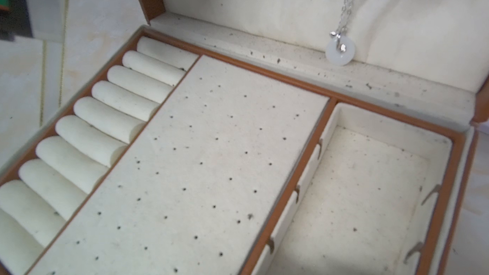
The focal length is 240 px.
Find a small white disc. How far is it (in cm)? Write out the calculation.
Position in the image: (339, 58)
Opposite edges: (329, 42), (352, 58)
Span in the image = sqrt((352 - 329)**2 + (58 - 42)**2) = 28 px
Real span ~ 1.6 cm
Distance from the camera = focal length * real span / span in the image = 240 * 1.6 / 28 = 13.7 cm
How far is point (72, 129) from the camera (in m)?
0.15
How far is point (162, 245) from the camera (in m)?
0.11
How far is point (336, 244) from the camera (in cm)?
11.6
